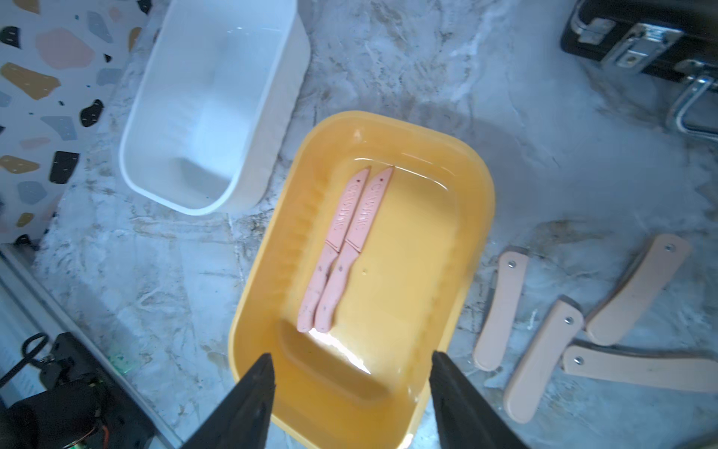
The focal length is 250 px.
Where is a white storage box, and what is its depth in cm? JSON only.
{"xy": [209, 105], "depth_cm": 33.4}
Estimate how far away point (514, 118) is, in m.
0.24
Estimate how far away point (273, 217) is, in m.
0.21
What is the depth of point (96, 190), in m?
0.38
